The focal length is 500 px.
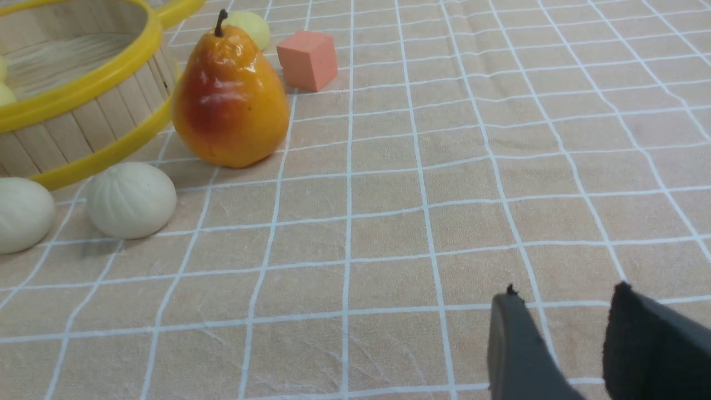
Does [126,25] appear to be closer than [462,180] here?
No

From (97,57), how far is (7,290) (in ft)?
0.820

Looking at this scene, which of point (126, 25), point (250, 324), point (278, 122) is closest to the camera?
point (250, 324)

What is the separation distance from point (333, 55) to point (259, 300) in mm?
249

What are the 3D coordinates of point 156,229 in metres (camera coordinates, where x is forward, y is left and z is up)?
(0.325, 0.135, -0.013)

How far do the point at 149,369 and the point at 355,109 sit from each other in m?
0.246

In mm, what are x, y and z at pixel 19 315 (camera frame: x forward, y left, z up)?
(290, 200, -61)

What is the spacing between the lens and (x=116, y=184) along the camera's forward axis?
310 mm

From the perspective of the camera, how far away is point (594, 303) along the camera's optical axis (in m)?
0.248

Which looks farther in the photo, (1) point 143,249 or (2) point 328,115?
(2) point 328,115

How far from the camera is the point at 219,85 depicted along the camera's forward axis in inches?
12.72

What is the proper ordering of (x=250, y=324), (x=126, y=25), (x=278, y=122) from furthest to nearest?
(x=126, y=25) > (x=278, y=122) > (x=250, y=324)

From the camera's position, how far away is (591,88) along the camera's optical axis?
1.280 ft

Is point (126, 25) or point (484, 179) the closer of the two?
point (484, 179)

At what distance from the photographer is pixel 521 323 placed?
9.7 cm

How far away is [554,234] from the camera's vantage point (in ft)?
0.934

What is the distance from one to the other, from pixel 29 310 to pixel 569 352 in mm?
294

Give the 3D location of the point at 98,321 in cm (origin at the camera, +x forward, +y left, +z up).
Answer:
(28.2, 15.0, -6.2)

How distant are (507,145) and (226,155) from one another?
196 millimetres

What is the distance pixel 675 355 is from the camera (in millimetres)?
86

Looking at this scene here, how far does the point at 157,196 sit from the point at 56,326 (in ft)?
0.302

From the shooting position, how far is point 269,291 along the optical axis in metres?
0.282

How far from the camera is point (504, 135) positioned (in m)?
0.360
